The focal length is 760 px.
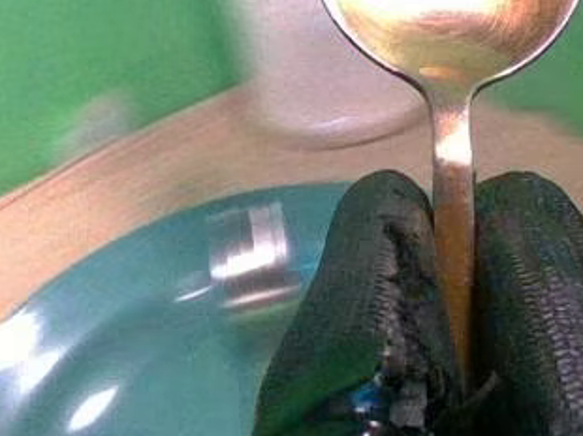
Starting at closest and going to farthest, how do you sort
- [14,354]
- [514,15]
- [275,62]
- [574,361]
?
[574,361], [514,15], [14,354], [275,62]

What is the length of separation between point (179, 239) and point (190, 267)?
1.3cm

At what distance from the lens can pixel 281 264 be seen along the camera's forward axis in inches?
12.80

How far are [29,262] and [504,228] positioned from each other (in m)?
0.341

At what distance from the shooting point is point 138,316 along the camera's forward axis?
0.319 m

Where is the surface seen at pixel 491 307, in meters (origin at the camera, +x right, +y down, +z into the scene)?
(0.019, 0.009, 0.074)

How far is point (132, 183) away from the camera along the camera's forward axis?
431 mm

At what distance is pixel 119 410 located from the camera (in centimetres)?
29.8

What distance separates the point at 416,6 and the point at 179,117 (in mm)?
365

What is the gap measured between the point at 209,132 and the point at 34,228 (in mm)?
109

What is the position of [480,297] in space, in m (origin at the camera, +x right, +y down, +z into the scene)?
(0.019, 0.008, 0.078)

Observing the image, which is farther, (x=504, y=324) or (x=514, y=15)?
(x=514, y=15)

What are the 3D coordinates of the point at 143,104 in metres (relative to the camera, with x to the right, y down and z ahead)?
(-0.085, -0.067, 0.455)

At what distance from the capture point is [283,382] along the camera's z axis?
0.068m

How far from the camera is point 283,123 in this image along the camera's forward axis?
1.336 feet

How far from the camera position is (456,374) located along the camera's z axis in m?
0.066

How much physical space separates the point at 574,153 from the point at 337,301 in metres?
0.337

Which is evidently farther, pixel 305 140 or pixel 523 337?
pixel 305 140

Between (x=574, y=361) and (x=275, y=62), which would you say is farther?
(x=275, y=62)

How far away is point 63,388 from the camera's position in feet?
0.984

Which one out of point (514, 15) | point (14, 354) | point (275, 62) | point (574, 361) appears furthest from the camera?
point (275, 62)

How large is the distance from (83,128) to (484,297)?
39.4cm

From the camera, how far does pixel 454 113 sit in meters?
0.109
